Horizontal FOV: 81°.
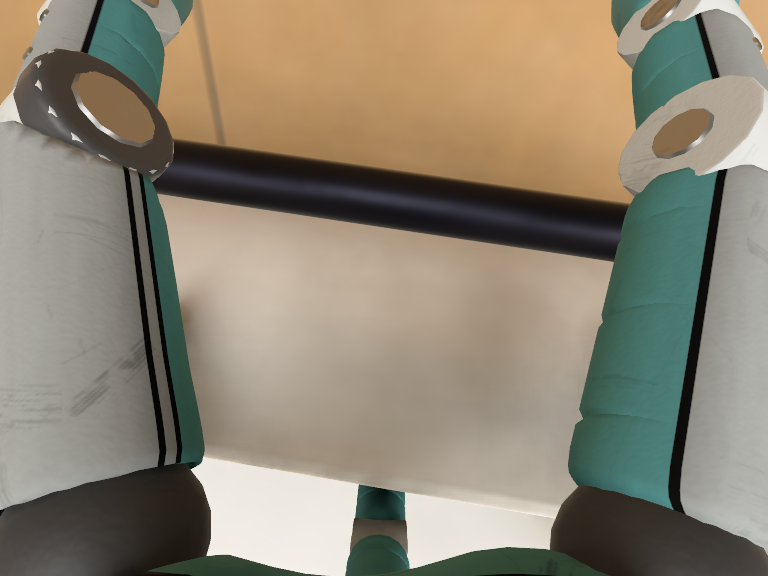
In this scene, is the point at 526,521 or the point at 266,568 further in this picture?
the point at 526,521

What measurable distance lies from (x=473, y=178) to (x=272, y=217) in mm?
138

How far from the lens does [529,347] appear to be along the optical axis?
178 mm

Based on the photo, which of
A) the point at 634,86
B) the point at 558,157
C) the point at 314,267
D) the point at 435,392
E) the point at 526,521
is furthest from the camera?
the point at 526,521

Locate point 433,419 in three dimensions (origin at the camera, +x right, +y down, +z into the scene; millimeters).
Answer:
(17, 45, 152)

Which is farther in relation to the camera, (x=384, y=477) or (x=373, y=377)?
(x=373, y=377)

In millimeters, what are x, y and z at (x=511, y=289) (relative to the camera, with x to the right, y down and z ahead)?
(58, 1, 202)

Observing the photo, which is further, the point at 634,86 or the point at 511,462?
the point at 511,462

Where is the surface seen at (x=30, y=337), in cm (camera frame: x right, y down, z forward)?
(-3.3, 0.5, 4.2)

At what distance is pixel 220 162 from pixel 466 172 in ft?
0.633

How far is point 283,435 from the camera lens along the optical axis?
143 millimetres

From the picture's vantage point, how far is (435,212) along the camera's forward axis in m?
0.129

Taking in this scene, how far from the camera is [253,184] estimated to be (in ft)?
0.430

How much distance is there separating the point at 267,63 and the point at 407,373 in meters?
0.204

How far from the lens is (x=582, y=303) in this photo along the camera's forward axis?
199 millimetres

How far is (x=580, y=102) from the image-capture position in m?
0.252

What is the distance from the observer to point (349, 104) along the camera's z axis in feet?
0.888

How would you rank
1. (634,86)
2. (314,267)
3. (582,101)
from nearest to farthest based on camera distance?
(634,86) < (314,267) < (582,101)

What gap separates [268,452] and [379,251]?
107mm

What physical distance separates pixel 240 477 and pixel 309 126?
30.6 centimetres

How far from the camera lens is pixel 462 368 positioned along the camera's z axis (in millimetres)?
168

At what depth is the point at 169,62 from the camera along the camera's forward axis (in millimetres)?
268

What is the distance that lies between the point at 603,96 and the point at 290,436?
241 millimetres
